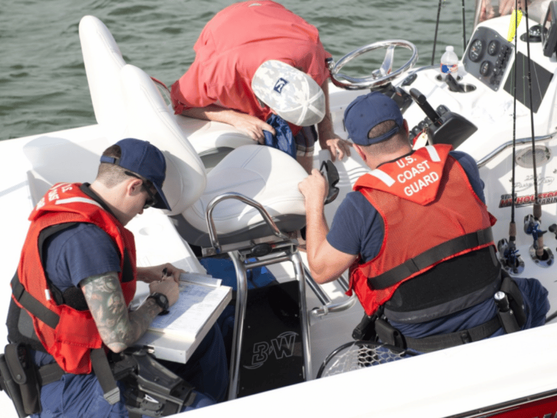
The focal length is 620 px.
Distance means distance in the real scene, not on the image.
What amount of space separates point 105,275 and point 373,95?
3.07 ft

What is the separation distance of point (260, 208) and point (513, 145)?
4.12 ft

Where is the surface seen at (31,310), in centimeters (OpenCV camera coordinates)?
(-67, 28, 167)

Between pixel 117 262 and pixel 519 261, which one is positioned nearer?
pixel 117 262

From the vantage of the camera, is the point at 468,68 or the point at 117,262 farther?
the point at 468,68

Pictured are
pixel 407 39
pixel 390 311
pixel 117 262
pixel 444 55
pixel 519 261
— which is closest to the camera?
pixel 117 262

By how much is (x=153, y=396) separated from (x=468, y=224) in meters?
1.00

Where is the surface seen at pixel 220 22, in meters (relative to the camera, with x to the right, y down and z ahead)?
(-0.27, -0.85, 2.83)

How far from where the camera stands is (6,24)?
6968 mm

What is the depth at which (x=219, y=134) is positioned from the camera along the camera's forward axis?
9.08ft

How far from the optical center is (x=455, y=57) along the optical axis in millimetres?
3284

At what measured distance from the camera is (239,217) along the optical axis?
89.3 inches

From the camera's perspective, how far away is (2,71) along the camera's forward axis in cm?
622

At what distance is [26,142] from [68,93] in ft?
10.7

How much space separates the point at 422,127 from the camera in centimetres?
306

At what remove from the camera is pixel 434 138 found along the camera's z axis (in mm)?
2848

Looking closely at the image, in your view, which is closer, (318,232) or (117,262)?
(117,262)

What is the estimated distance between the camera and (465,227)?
69.3 inches

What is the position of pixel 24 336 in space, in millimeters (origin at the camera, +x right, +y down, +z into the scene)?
(-721, 362, 1748)

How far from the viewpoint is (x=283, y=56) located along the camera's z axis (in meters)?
2.56

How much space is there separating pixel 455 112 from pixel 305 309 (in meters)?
1.37

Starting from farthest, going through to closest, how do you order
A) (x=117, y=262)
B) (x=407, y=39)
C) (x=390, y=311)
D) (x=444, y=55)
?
1. (x=407, y=39)
2. (x=444, y=55)
3. (x=390, y=311)
4. (x=117, y=262)

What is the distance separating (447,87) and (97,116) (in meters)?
1.80
